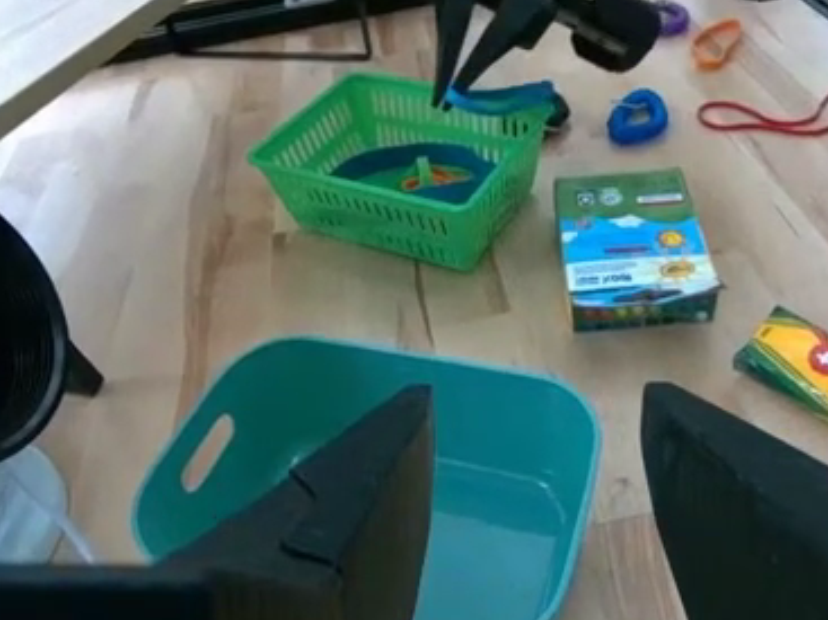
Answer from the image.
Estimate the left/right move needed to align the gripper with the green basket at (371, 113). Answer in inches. Should be 3.2 inches left.
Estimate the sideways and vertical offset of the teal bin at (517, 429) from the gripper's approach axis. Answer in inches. Move 0.2 inches right and 3.9 inches down.
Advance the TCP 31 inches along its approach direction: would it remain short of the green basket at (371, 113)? No.
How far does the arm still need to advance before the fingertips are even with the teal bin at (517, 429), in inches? Roughly 6.1 inches.
